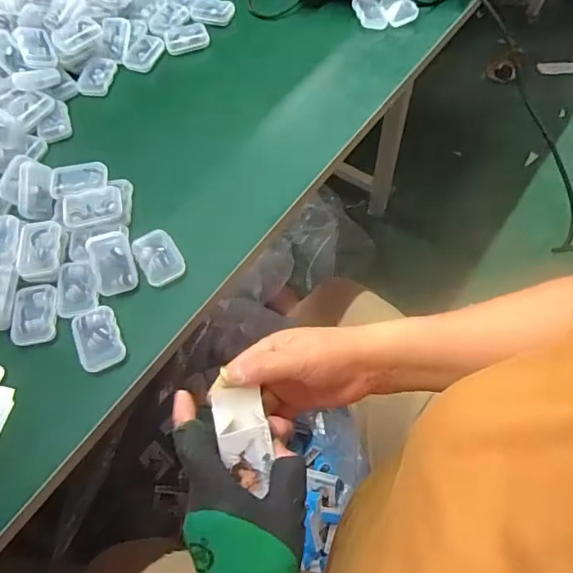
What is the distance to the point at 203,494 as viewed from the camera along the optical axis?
0.323 m

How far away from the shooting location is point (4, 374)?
39.6 cm

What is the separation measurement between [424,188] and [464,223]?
5.89 inches

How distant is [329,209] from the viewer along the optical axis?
4.131ft

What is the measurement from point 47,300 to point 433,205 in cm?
113.8

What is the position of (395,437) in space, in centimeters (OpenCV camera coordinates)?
(13.0, 17.9, 55.0)

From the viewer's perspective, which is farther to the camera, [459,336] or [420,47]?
[420,47]

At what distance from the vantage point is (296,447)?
0.764 meters

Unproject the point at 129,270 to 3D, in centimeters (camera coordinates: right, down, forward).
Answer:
(-14.5, -1.5, 42.9)

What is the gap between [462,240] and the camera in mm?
1306

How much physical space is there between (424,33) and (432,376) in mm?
453

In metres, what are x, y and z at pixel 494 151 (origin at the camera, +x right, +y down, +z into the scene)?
(0.620, -0.400, 1.394)

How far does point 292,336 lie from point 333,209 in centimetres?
91.7

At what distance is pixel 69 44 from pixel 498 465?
0.606 m

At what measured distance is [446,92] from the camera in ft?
4.830

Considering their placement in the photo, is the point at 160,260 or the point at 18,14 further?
the point at 18,14

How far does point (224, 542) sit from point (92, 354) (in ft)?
0.616

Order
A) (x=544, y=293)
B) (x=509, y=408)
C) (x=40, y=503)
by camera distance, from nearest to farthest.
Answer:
(x=509, y=408)
(x=40, y=503)
(x=544, y=293)

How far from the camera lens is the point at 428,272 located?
4.212ft

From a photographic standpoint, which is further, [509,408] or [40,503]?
[40,503]

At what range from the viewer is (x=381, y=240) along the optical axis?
1286mm

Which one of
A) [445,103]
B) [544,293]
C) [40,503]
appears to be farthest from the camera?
[445,103]

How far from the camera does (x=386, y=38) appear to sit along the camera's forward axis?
597 mm
